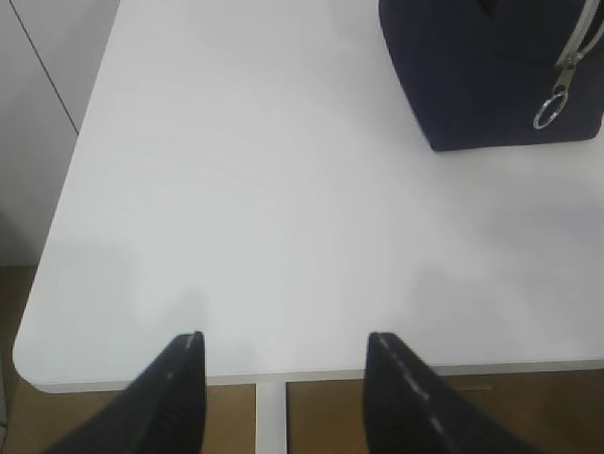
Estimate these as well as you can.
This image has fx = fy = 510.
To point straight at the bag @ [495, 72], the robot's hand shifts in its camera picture up.
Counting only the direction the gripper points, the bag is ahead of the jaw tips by 249 millimetres.
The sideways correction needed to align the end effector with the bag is 137 millimetres right.
